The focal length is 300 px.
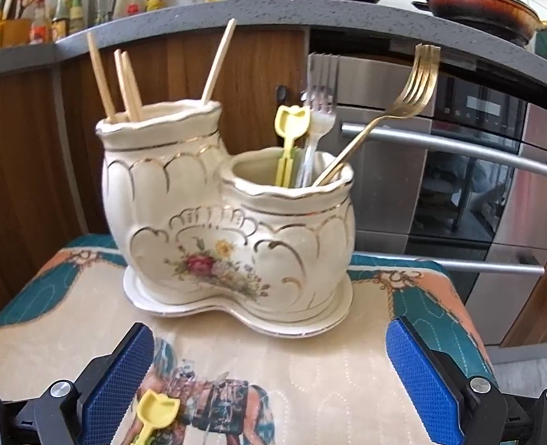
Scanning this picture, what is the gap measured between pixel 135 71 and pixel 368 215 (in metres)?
0.469

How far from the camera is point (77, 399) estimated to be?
60 mm

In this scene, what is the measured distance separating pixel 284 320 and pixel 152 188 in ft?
0.393

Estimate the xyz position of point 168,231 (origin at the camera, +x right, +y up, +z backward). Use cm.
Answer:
(-6.1, -0.5, -17.1)

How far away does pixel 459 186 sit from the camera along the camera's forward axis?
45.5cm

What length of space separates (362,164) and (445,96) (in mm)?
181

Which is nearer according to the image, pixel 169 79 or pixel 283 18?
pixel 283 18

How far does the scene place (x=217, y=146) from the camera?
0.611ft

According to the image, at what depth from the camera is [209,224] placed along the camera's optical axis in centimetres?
17.4

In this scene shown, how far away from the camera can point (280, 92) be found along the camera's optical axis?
0.417 m

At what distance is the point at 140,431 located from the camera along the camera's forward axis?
13.6cm

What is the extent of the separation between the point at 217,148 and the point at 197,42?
0.326 meters

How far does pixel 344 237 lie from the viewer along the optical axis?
17.7 centimetres

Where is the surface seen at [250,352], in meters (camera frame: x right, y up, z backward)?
(-0.016, -0.090, -0.197)

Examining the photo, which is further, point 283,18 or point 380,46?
point 380,46

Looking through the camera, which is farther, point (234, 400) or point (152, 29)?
point (152, 29)

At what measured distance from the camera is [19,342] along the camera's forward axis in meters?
0.176

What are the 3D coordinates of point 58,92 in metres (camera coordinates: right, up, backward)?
(-0.419, 0.265, -0.448)

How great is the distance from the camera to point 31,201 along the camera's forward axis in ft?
1.406

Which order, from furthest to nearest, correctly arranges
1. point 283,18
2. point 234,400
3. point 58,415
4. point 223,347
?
point 283,18 → point 223,347 → point 234,400 → point 58,415

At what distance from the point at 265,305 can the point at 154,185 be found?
0.327 ft

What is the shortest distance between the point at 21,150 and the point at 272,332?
20.83 inches

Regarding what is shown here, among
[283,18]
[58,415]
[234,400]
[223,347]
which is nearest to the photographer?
[58,415]
